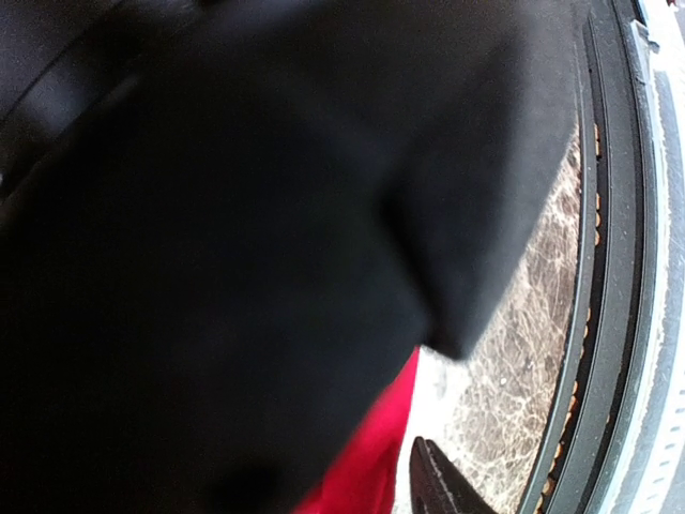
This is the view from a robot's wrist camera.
Operator: What's the z-distance of pixel (510, 408) from the camera?
a) 19.7cm
b) 12.3cm
c) 4.9cm
d) 7.8cm
Robot: b
Operator: From this vantage point, how far off is pixel (541, 410)?
a) 25.8cm
b) 12.5cm
c) 53.4cm
Robot: b
Operator: What's the length of the vector from pixel (541, 410) to pixel (583, 244)?
a) 4.6cm
b) 7.1cm
c) 2.9cm
d) 11.1cm
Robot: b
Operator: Please compute the straight-line distance between pixel (554, 245) and pixel (566, 474).
a) 5.9cm
b) 3.3cm
c) 10.5cm
d) 1.8cm
Robot: c
Operator: does the camera sit more than 20cm from pixel (583, 244)
a) No
b) Yes
Robot: a
Operator: Is it more than 22cm from the camera to pixel (473, 389)?
a) No
b) Yes
Robot: a
